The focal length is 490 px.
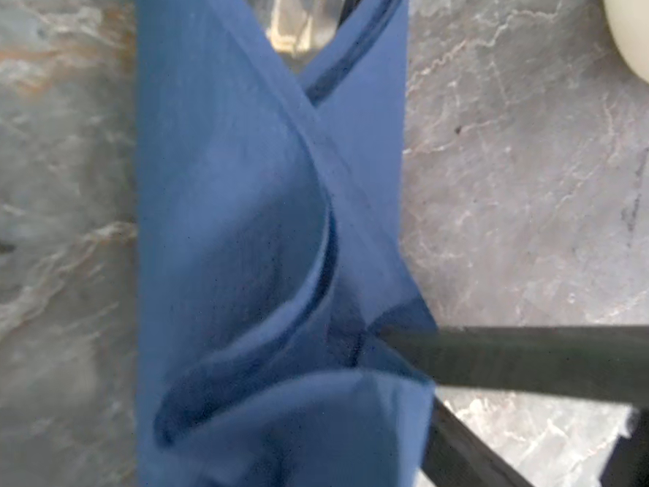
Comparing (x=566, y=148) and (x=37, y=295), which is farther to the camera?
(x=566, y=148)

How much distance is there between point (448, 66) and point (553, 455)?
14.2 cm

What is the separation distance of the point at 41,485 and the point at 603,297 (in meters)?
0.190

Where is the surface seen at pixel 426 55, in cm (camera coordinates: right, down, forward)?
(2.6, -4.3, 13.1)

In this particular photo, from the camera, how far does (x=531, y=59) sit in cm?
15.1

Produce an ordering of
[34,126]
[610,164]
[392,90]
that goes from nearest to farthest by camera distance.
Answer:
1. [34,126]
2. [392,90]
3. [610,164]

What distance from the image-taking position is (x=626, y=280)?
194 millimetres

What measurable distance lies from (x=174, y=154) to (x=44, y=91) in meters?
0.023

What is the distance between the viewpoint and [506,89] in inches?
5.80

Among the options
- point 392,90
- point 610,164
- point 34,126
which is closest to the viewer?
point 34,126

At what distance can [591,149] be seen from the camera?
171 mm

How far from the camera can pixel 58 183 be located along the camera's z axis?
0.300 ft

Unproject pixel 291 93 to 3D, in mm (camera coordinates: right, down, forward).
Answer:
(-6, -26, 98)

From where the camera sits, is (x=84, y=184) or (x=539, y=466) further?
(x=539, y=466)

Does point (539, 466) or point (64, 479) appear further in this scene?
point (539, 466)

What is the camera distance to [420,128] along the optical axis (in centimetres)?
13.2

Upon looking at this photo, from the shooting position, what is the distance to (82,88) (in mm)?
92

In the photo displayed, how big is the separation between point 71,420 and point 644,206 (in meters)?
0.207

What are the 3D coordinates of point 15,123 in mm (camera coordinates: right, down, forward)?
(-52, -18, 88)

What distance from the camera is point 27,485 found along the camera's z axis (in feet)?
0.301

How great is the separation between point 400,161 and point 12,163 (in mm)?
79

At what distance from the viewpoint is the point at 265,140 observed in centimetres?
9.7

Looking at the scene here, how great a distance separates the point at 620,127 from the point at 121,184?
0.168m
